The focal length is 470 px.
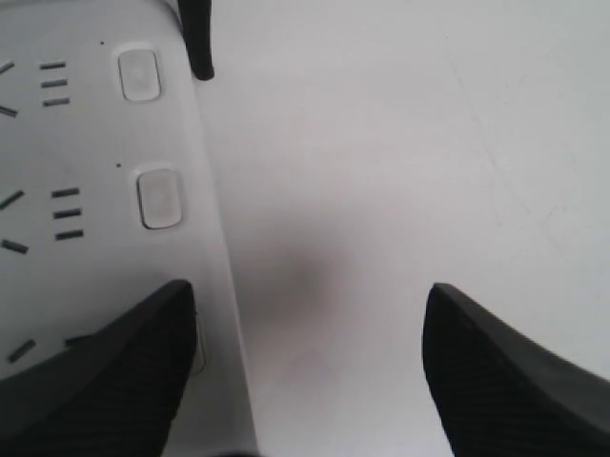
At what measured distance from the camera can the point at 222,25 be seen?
18.3cm

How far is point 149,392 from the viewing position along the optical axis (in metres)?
0.080

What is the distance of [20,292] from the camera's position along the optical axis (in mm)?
124

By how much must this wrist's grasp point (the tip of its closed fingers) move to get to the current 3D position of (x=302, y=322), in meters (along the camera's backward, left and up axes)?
(-0.038, 0.002, -0.005)

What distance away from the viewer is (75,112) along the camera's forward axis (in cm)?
13.9

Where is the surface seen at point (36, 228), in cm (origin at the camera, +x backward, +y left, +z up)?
(-12.9, 7.2, -0.5)

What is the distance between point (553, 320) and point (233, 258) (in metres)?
0.117

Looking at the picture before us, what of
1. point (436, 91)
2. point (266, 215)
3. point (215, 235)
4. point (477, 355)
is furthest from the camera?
point (436, 91)

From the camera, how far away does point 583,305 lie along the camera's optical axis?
0.573 ft

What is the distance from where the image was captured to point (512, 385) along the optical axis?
0.072 meters

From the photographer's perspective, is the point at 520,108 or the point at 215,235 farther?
the point at 520,108

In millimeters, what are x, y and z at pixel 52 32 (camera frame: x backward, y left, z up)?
(-145, 77, 54)

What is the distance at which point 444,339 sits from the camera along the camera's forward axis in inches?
3.82

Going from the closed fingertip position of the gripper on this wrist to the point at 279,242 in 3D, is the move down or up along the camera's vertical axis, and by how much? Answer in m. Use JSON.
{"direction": "up", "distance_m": 0.022}

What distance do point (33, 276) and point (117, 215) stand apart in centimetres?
2.6

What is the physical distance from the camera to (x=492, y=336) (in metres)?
0.089

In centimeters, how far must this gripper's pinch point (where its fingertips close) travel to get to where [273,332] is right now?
3.8

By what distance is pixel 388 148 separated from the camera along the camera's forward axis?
0.180m

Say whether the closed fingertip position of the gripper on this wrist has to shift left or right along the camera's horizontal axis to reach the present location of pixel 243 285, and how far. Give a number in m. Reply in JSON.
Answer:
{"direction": "left", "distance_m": 0.022}

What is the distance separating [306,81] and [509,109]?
0.274ft

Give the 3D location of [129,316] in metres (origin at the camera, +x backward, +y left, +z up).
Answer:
(-0.095, 0.035, -0.022)

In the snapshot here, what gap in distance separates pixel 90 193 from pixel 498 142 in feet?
0.490

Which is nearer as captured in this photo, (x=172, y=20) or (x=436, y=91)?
(x=172, y=20)

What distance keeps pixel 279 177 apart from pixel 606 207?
0.129 m

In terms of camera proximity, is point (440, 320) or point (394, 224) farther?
point (394, 224)

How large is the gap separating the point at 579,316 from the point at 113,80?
0.179 m

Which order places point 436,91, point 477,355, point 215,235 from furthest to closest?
point 436,91, point 215,235, point 477,355
